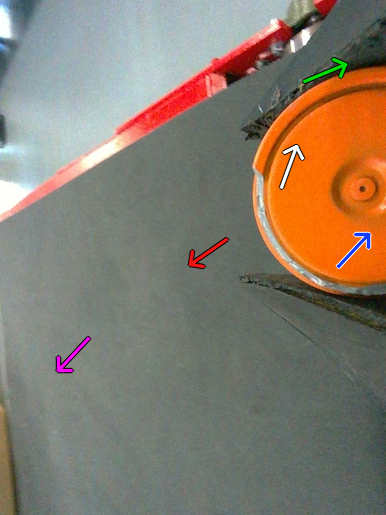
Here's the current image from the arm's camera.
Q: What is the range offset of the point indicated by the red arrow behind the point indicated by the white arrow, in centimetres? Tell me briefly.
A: 34.4 centimeters more distance.
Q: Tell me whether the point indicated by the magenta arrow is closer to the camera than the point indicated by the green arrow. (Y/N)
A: N
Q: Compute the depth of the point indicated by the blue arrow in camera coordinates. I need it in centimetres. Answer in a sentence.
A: It's roughly 6.4 centimeters from the lens.
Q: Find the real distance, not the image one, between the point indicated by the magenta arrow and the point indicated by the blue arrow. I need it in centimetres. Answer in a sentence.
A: I get 85.1 centimeters.
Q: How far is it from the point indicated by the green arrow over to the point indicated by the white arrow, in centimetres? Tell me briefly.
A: About 1.7 centimeters.
